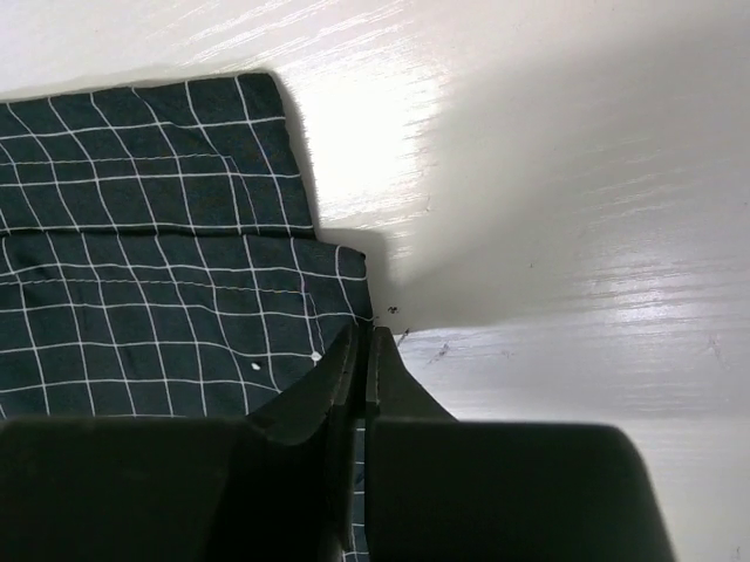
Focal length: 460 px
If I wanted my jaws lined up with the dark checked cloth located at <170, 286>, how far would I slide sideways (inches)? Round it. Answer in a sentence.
The sideways correction needed to align the end effector with the dark checked cloth located at <170, 286> is 3 inches to the left.
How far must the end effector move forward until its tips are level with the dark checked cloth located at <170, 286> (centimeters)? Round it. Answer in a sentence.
For the fingertips to be even with the dark checked cloth located at <170, 286>, the arm must advance 2 centimeters.
